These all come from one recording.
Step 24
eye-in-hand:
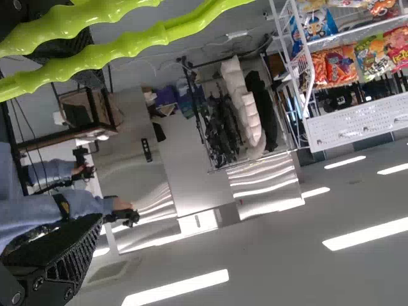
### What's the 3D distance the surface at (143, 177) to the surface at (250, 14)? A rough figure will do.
roughly 2.6m

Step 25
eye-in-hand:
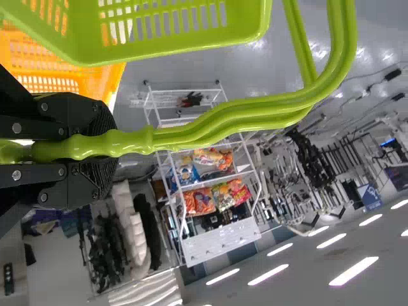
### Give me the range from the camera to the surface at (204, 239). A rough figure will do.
roughly 1.9m

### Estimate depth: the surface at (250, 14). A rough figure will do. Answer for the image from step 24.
roughly 2.6m

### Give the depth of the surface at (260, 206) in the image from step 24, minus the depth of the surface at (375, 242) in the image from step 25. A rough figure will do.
-1.8m

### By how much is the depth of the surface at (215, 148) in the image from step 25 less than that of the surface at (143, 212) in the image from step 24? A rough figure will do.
1.7m

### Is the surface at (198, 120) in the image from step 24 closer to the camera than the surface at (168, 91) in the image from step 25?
no

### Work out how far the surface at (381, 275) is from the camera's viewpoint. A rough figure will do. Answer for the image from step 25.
roughly 3.9m

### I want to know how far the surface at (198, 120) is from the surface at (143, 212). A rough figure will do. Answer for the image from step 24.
roughly 1.6m

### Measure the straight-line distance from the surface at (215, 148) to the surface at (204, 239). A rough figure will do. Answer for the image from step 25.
roughly 0.7m

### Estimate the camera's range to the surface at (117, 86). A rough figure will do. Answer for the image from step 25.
roughly 0.6m

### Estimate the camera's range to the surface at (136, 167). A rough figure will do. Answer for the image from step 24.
roughly 3.8m

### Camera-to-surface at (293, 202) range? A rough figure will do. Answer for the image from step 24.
roughly 3.8m

